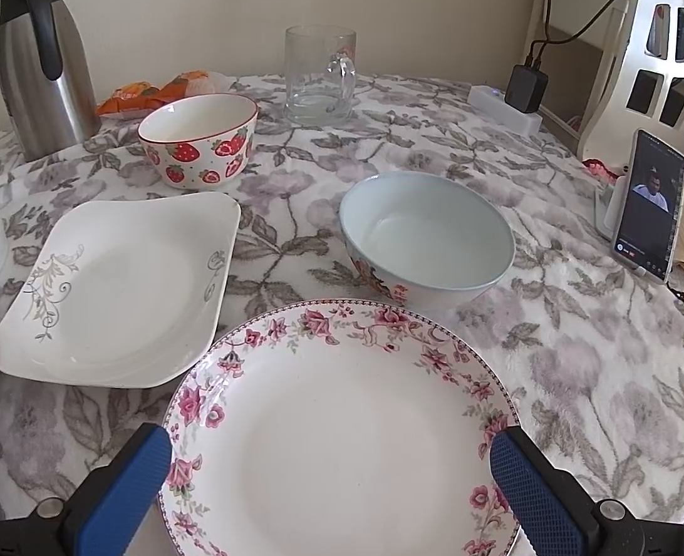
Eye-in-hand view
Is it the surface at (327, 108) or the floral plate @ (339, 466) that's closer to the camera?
floral plate @ (339, 466)
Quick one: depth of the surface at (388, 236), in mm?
268
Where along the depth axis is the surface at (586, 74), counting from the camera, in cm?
61.2
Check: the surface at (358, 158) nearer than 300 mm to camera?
No.
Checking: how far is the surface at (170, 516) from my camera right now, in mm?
132
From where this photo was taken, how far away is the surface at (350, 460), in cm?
18.0
